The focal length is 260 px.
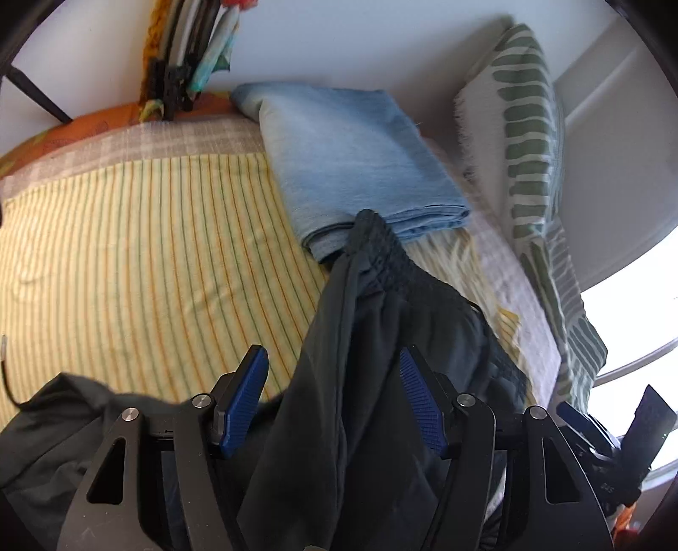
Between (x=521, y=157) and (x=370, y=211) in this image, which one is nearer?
(x=370, y=211)

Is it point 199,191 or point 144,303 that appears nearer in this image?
point 144,303

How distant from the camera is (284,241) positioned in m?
0.184

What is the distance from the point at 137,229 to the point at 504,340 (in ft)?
1.198

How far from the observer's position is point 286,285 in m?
0.170

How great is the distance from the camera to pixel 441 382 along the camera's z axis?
79 millimetres

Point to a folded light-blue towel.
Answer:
[356, 157]

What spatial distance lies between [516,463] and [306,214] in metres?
0.181

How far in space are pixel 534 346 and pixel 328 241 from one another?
1.114 feet

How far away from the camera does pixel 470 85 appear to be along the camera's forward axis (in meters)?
0.355

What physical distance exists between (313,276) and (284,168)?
0.283 ft

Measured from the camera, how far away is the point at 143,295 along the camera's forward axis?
0.119 m

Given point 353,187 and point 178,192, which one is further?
point 353,187

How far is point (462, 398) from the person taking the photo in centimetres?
6.9

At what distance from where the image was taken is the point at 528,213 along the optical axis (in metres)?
0.388

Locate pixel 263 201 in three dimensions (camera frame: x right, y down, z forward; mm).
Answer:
(-55, -61, 193)

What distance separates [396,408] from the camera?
0.150 metres

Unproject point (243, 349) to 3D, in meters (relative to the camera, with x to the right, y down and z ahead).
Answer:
(-0.051, 0.040, 0.137)
